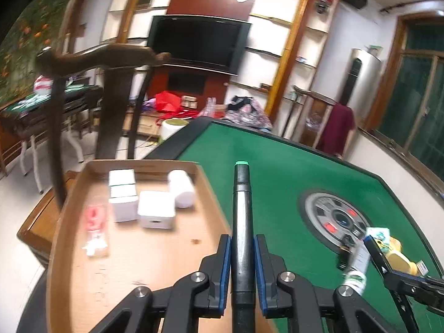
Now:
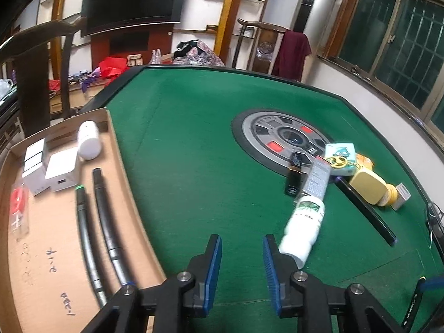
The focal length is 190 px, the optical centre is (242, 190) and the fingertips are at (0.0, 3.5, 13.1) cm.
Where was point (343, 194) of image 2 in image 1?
[377, 270]
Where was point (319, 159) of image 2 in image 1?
[362, 241]
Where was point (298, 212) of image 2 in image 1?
[348, 282]
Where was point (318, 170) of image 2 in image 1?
[362, 250]
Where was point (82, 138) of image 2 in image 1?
[179, 188]
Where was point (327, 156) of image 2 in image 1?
[368, 239]
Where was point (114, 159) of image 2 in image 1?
[206, 216]
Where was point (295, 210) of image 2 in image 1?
[345, 281]
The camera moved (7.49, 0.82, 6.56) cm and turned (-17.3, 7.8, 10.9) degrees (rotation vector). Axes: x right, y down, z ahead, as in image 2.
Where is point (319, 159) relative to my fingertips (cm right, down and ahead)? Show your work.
Same point in image 1: (362, 241)
Lens distortion: too large to triangulate
Depth ≈ 26.5 cm
Right of the camera ≈ 11.6 cm
Down from the camera ≈ -4.6 cm
Offset = (right, down, depth) − fingertips = (11.6, -4.6, 26.5) − (0.0, 3.5, 13.1) = (11.6, -8.1, 13.4) cm
Would closing now pinch that exact spot? no
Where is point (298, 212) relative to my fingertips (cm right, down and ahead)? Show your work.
Same point in image 1: (348, 282)
Lens distortion: too large to triangulate
Depth ≈ 19.2 cm
Right of the camera ≈ 5.9 cm
Down from the camera ≈ 2.3 cm
Offset = (right, down, depth) − fingertips = (5.9, 2.3, 19.2) − (0.0, 3.5, 13.1) = (5.9, -1.2, 6.1) cm
Would closing now pinch that exact spot? no
